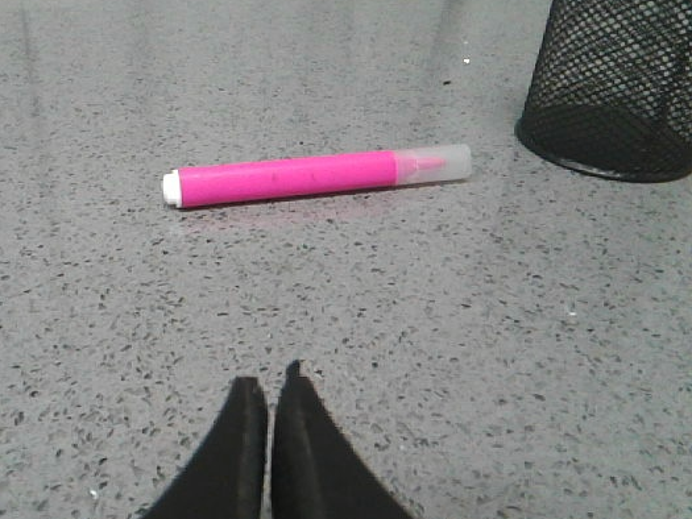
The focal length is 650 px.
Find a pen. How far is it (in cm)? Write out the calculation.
Position in the image: (311, 175)
Edge pixels: (161, 190), (472, 163)
Size in the image = √((472 − 161)² + (190 − 163)²) = 312 px
True size ≈ 13.5 cm
Distance from the camera = focal length × true size / size in the image = 650 × 13.5 / 312 = 28.1 cm
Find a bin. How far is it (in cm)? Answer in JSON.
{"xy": [618, 61], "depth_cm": 26.2}
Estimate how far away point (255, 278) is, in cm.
22.6
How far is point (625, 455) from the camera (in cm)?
17.0
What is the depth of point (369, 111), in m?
0.350
